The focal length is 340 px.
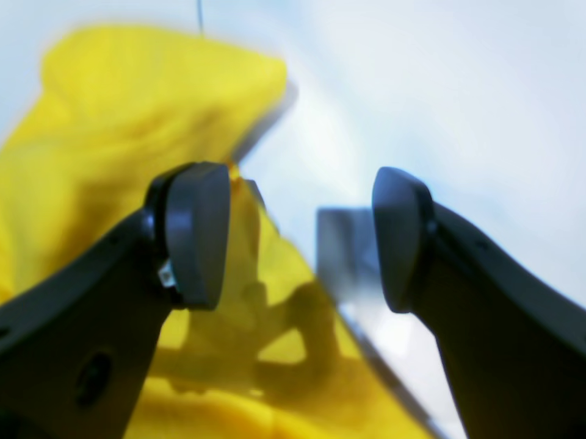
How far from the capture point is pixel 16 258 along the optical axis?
12.9cm

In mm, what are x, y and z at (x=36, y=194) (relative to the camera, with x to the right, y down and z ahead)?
(-103, -10, 135)

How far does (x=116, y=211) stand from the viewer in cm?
13.6

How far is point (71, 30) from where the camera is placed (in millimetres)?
137

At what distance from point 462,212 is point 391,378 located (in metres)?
0.073

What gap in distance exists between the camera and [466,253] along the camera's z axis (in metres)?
0.070

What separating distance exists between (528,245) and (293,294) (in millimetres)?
91

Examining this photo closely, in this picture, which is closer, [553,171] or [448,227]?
[448,227]

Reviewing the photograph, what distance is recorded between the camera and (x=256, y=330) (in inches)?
5.34

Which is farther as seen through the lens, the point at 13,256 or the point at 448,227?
the point at 13,256

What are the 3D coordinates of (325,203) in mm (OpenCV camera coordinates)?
(13, -6, 133)

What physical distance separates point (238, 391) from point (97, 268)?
0.095 meters

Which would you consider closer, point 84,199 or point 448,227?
point 448,227

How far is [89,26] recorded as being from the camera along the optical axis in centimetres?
13.5

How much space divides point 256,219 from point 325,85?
5.9 cm

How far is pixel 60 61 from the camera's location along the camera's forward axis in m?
0.136

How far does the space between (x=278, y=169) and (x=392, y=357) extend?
89 mm

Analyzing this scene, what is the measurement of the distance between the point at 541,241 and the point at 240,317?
119 millimetres

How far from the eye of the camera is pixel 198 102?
0.130 meters

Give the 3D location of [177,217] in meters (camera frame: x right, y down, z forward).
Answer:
(-0.027, 0.000, 0.079)

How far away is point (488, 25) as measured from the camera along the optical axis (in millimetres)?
118
